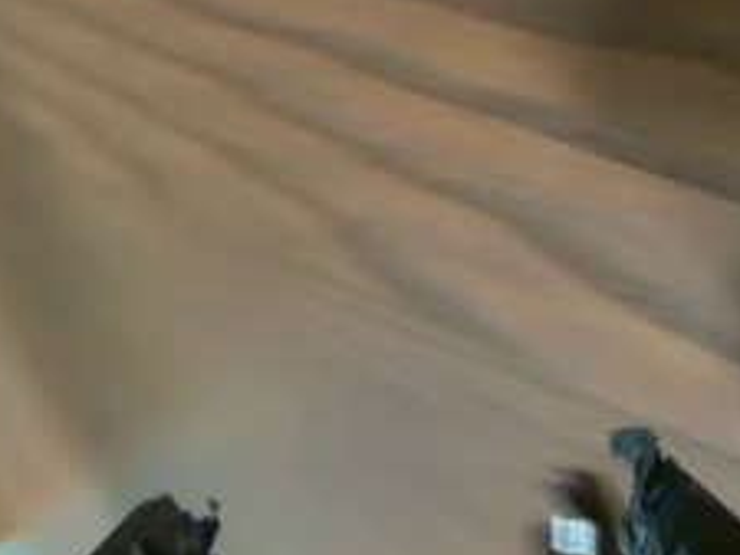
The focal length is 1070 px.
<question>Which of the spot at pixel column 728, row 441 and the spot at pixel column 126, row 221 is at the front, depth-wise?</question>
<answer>the spot at pixel column 728, row 441</answer>
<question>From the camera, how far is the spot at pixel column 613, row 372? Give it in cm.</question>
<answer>11.3 cm</answer>
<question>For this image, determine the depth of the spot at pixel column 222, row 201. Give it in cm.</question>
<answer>18.0 cm</answer>
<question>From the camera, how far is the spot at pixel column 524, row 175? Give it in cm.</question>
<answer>10.8 cm</answer>
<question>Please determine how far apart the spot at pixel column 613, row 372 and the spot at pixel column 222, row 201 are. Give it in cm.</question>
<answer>8.7 cm</answer>
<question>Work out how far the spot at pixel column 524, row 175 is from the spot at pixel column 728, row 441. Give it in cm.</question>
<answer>3.2 cm</answer>
